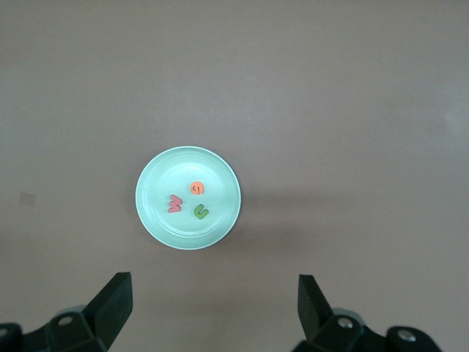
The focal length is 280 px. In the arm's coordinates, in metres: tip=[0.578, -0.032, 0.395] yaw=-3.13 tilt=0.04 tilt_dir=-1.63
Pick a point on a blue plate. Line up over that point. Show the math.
Blue plate: pixel (187, 193)
Going straight down, the gripper lands at: (228, 193)
Gap right in the picture ≈ -0.079 m
Gap up in the picture ≈ 0.000 m
Picture right, in the arm's axes = (cos(yaw), sin(yaw)) = (cos(-3.13), sin(-3.13)) = (-1.000, -0.012)
Picture up, in the arm's axes = (-sin(yaw), cos(yaw)) = (0.012, -1.000)
Move = gap right · picture right + gap up · picture up = -0.079 · (-1.000, -0.012) + 0.000 · (0.012, -1.000) = (0.079, 0.001) m
Target = tip + move = (0.578, -0.032) + (0.079, 0.001) = (0.657, -0.031) m
Distance to move = √(0.079² + 0.001²) = 0.079 m
Lined up already (within 0.02 m)? 0.079 ≥ 0.02, so no
